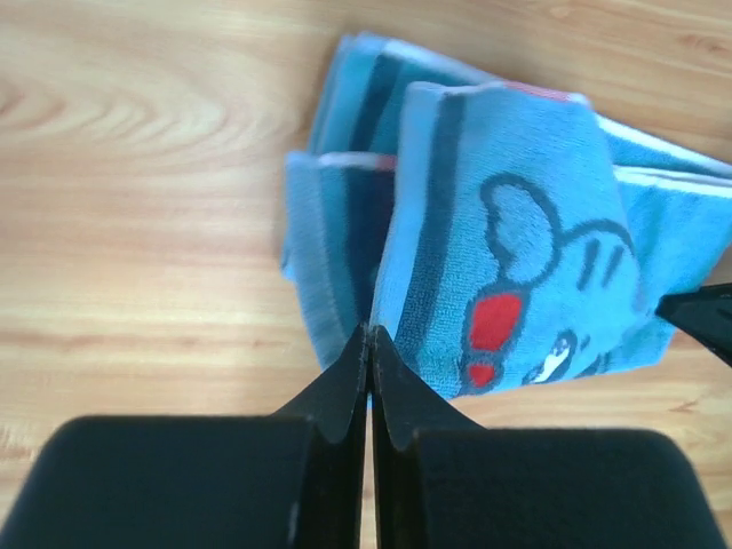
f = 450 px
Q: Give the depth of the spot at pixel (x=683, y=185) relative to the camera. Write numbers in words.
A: Twenty-five centimetres
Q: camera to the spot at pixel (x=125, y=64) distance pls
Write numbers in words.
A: Nineteen centimetres
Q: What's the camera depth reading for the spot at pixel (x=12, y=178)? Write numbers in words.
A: Twenty centimetres
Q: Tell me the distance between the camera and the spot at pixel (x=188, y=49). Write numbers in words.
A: Nineteen centimetres
